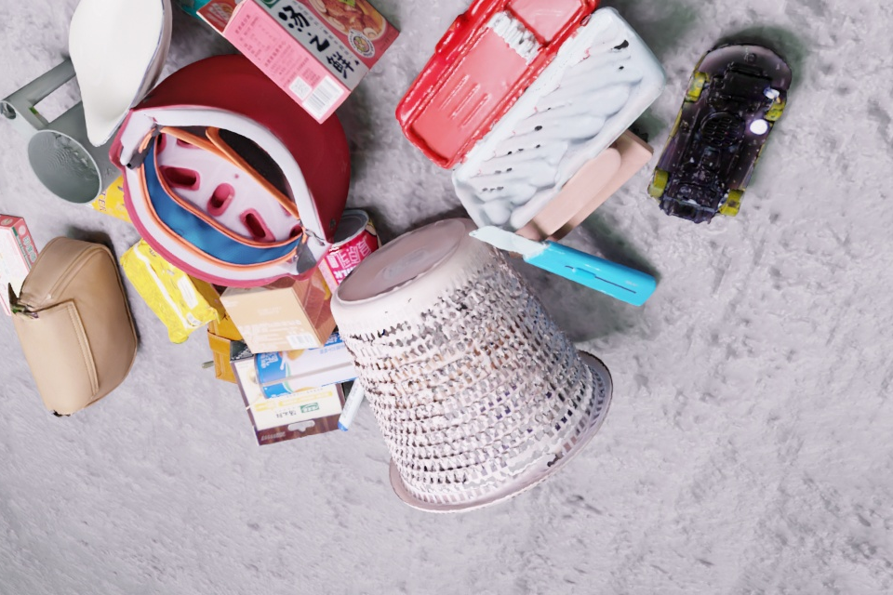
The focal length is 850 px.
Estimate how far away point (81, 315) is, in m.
0.96
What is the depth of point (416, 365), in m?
0.92
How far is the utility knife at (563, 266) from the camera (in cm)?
72.2
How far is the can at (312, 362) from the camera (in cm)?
89.6
